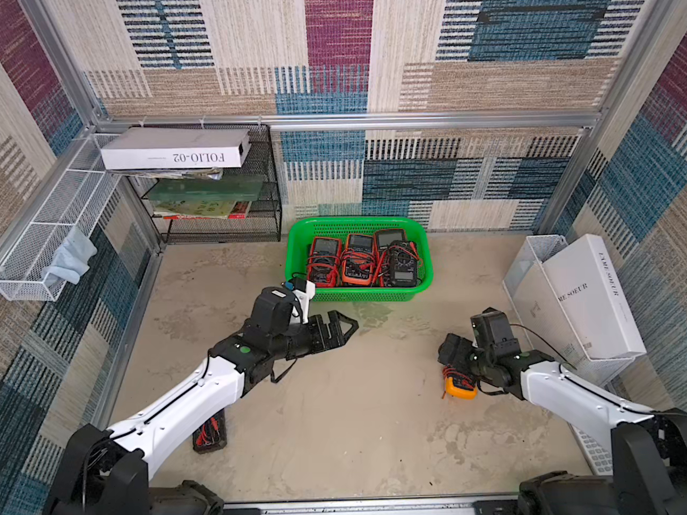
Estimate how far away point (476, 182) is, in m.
1.14
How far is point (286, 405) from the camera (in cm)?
90.6
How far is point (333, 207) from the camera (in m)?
1.19
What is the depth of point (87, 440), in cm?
43.0
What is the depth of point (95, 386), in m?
0.95
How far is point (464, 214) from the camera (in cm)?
122.9
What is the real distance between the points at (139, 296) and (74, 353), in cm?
30.6
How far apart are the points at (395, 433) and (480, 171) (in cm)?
72.3
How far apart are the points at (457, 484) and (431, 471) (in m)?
0.05
